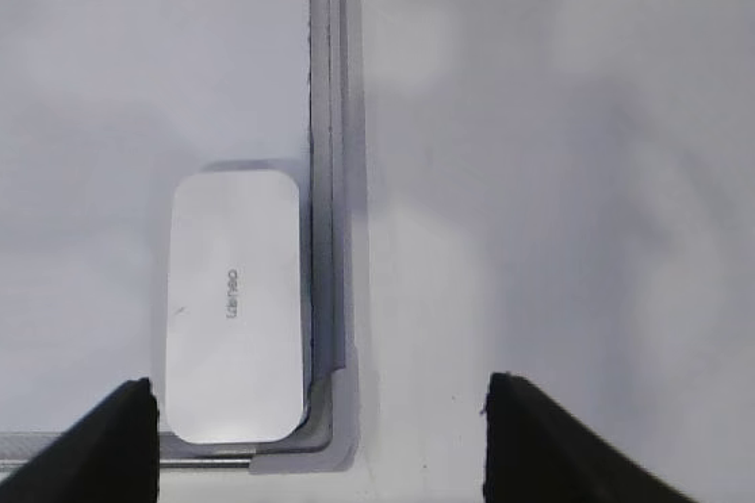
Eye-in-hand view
sideways offset of the eraser at (237, 302) from fingertips: left: 3.4 cm
the eraser at (237, 302) approach depth from fingertips: 17.0 cm
